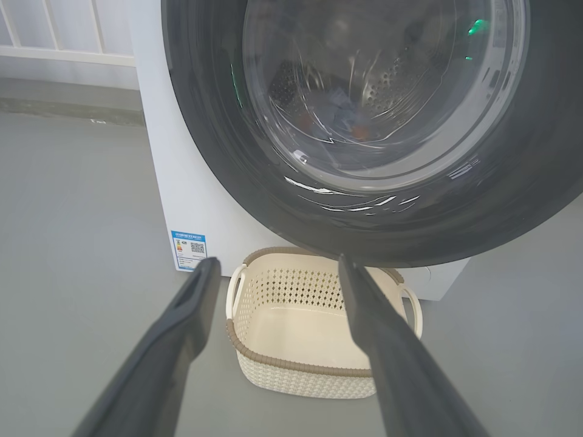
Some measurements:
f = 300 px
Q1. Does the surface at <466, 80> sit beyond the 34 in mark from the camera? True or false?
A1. False.

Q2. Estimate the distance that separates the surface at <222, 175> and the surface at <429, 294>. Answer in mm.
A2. 485 mm.

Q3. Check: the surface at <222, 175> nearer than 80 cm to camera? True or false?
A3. True.

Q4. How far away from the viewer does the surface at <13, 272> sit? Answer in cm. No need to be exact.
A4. 58 cm.

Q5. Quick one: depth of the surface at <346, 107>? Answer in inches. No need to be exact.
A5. 16 in.

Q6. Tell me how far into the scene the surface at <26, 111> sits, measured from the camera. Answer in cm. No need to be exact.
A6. 101 cm.

